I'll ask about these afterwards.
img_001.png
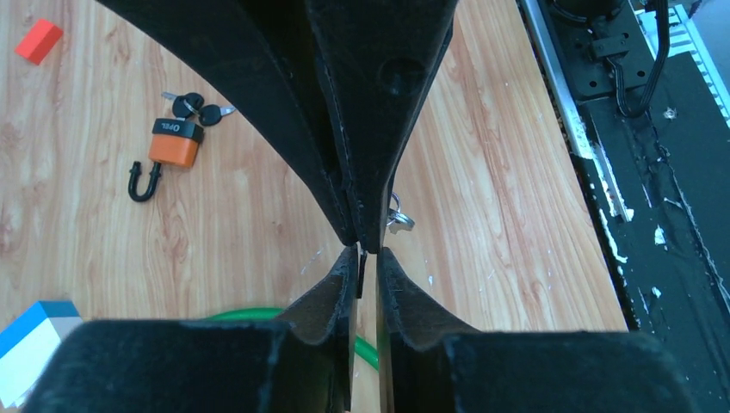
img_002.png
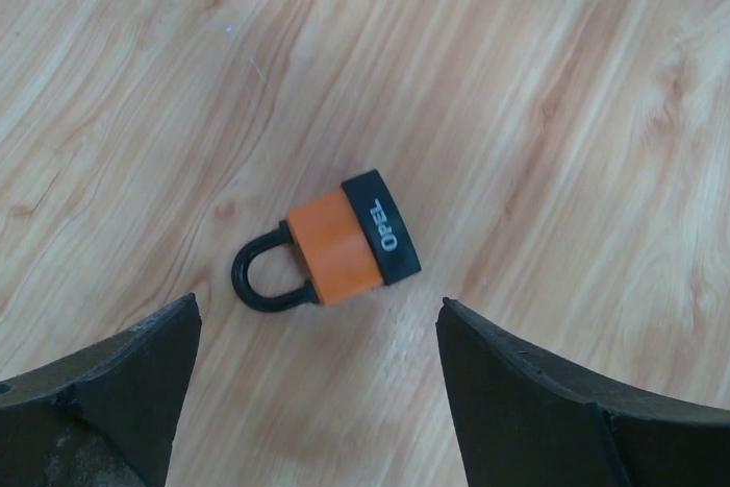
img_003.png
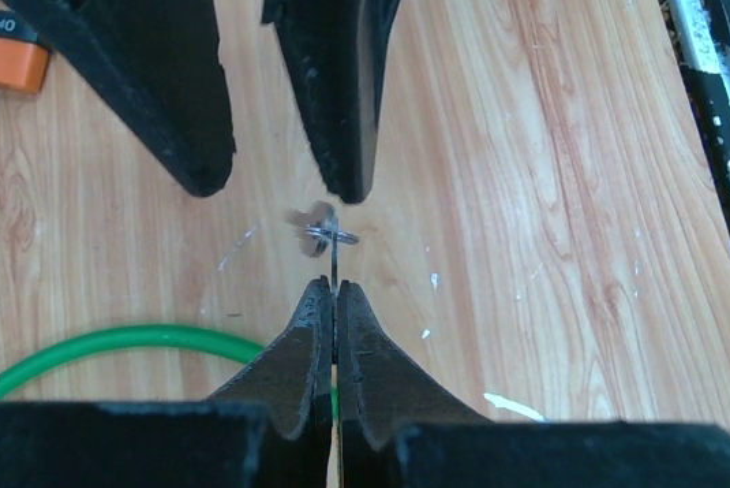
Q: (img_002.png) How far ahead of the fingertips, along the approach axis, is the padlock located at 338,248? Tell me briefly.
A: 1.3 inches more.
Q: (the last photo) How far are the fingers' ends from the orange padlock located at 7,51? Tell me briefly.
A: About 11.4 inches straight-line.
